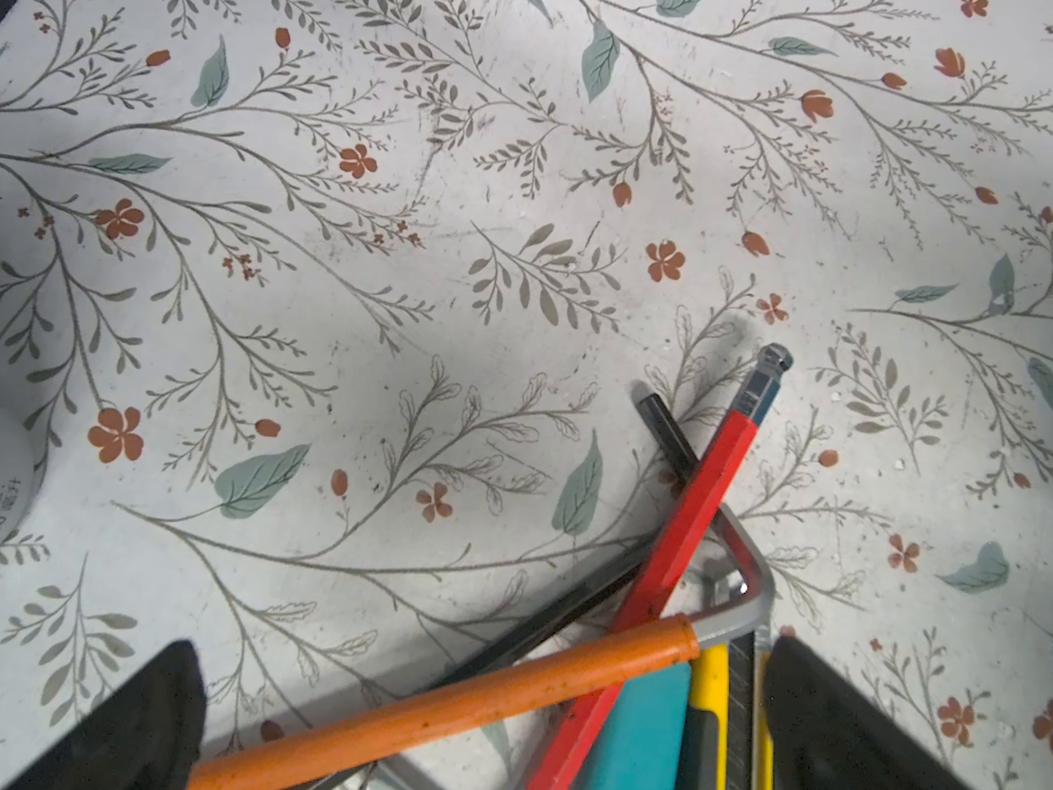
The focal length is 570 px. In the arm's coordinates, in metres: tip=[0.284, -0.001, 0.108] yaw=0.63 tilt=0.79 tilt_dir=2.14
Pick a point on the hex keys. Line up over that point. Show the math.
Hex keys: at (661, 570)
Spot straight below the gripper: (456, 616)
Offset right in the picture ~ 0.064 m
Offset up in the picture ~ 0.013 m
Picture right, in the arm's axes = (cos(yaw), sin(yaw)) = (cos(0.63), sin(0.63)) = (0.808, 0.589)
Picture up, in the arm's axes = (-sin(yaw), cos(yaw)) = (-0.589, 0.808)
Move = offset right * picture right + offset up * picture up = 0.064 * (0.808, 0.589) + 0.013 * (-0.589, 0.808) = (0.044, 0.048) m
New position = tip + move = (0.284, -0.001) + (0.044, 0.048) = (0.328, 0.047) m
Distance to move = sqrt(0.044**2 + 0.048**2) = 0.065 m
Lined up before the move (within 0.02 m)? 0.065 >= 0.02, so no
